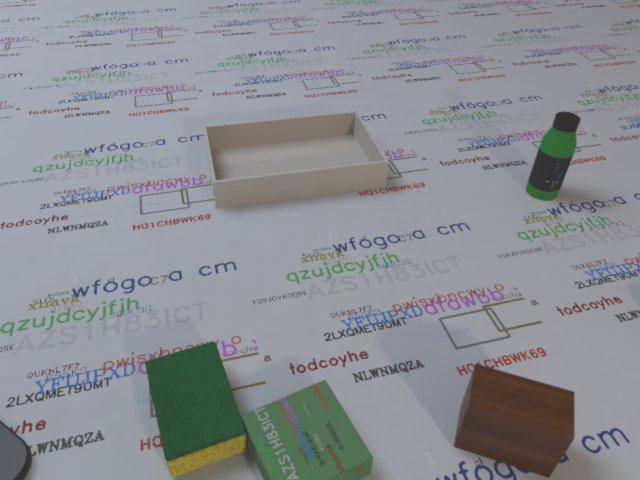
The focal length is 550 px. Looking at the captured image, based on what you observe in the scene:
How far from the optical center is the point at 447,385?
0.514 meters

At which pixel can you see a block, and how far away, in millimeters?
(516, 420), 416 millimeters

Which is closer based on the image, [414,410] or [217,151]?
[414,410]

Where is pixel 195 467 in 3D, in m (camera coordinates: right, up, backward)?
(-0.101, -0.185, -0.444)

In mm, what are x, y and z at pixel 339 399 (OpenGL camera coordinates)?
(18, -146, -500)

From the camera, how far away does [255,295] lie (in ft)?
1.952

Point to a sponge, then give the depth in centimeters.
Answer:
(195, 408), 45.3 centimeters

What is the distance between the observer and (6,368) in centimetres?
51.7

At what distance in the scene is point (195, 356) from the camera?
493 millimetres

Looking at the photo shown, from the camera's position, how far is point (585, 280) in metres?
0.625

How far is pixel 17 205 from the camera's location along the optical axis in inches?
27.72

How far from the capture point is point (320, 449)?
433mm

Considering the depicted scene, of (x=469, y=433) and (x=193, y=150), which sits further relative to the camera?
(x=193, y=150)

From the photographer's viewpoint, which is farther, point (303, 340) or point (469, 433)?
point (303, 340)

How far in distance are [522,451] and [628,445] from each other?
0.111 m

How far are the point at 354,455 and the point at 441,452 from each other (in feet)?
0.275

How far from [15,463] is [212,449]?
0.520ft

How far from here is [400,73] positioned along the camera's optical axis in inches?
40.78

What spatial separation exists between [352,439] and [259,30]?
0.980 m
